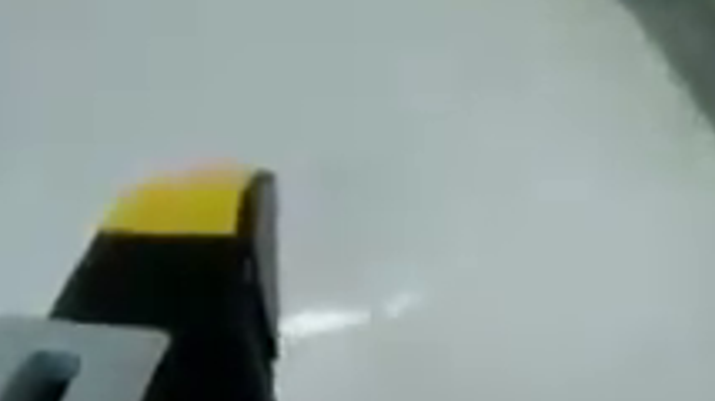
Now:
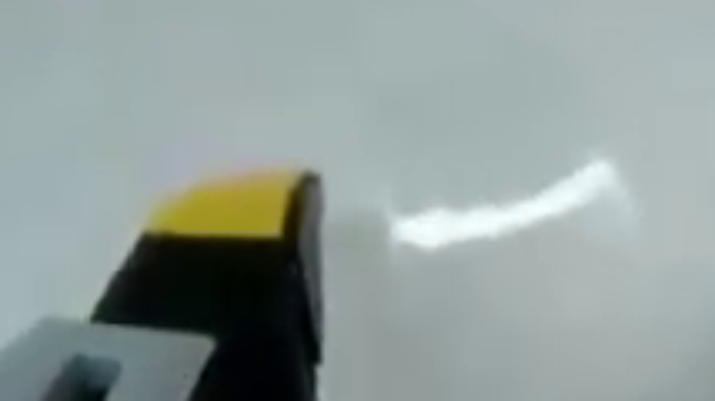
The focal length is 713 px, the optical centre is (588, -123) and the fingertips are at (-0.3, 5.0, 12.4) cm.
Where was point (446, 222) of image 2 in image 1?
[301, 317]
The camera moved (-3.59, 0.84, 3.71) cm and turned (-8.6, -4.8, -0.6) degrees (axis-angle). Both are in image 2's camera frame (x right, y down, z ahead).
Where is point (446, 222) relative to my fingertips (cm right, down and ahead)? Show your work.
Match in image 1: (301, 317)
Lens distortion: too large to triangulate
Depth by eye ~ 13.5 cm
Right of the camera ~ -3.0 cm
Down from the camera ~ 7.3 cm
Offset = (right, down, depth) - fingertips = (-3.0, 7.3, 13.5) - (-0.3, 5.0, 12.4) = (-2.7, 2.3, 1.1) cm
Between the fingers? no
